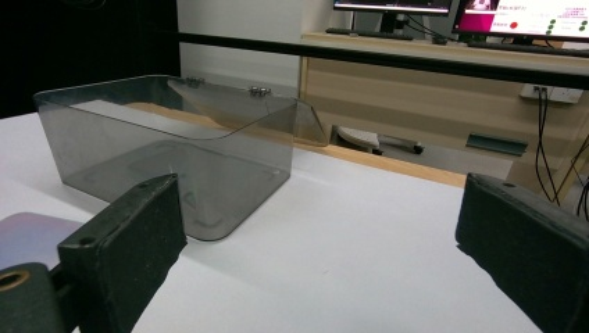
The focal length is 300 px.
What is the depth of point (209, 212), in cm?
25.3
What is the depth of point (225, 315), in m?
0.203
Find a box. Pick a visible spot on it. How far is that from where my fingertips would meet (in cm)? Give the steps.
Where the fingertips would meet: at (317, 183), depth ≈ 11.2 cm
Box: at (138, 128), depth ≈ 24.1 cm
Ahead = object depth - fingertip depth = 24.1 - 11.2 = 12.9 cm
Right of the fingertips ≈ -13.3 cm
Down from the fingertips ≈ -3.7 cm
Distance = √(ahead² + right² + down²) = √(12.9² + (-13.3)² + (-3.7)²) = 18.9 cm
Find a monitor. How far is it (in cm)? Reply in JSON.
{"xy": [527, 20], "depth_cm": 130.6}
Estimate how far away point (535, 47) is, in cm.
131.1
